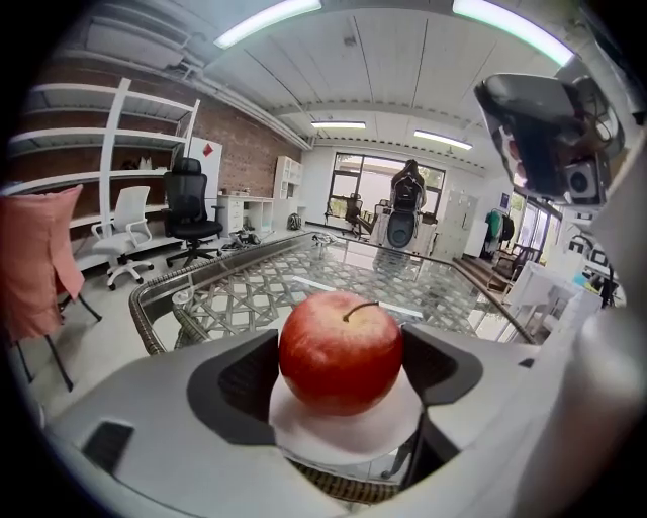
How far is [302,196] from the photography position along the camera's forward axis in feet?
15.420

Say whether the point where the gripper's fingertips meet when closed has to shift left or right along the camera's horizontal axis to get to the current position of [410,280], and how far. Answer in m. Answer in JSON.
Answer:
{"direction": "right", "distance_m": 0.179}

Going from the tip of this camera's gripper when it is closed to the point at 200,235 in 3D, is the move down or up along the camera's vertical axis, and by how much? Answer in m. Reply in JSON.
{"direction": "up", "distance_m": 0.234}

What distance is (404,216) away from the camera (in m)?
1.570

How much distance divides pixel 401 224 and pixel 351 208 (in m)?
3.048

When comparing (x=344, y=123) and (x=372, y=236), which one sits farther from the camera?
(x=344, y=123)

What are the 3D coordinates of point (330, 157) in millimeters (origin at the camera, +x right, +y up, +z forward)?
(-120, 3033, 4214)

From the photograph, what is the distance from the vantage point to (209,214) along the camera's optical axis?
1.800 meters

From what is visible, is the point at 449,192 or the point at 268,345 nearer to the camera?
the point at 268,345

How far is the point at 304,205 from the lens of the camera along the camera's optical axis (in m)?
4.565

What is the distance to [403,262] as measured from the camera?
17.66 inches

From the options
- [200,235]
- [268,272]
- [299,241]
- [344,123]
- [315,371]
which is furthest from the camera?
[344,123]

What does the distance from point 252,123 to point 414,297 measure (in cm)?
401.0

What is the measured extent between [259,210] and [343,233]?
2.361 metres

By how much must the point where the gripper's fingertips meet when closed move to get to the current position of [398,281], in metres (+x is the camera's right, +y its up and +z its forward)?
(0.141, -0.007, 0.222)

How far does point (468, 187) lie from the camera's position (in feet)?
10.902

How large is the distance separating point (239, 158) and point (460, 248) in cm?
576.5

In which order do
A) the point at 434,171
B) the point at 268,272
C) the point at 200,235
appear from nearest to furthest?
1. the point at 268,272
2. the point at 200,235
3. the point at 434,171

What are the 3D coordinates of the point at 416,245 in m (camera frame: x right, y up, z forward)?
(1.131, 0.141, 1.950)

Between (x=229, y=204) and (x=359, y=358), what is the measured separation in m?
2.852

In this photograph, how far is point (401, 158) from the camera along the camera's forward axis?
383.0 cm

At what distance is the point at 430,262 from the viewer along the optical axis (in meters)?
0.485

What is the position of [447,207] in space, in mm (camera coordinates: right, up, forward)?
(2982, 1256, 3369)

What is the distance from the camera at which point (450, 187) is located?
354.6 centimetres

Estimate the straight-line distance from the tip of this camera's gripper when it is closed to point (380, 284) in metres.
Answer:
0.218

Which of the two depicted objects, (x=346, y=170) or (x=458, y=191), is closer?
(x=458, y=191)

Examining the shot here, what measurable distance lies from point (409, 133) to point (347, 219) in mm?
2819
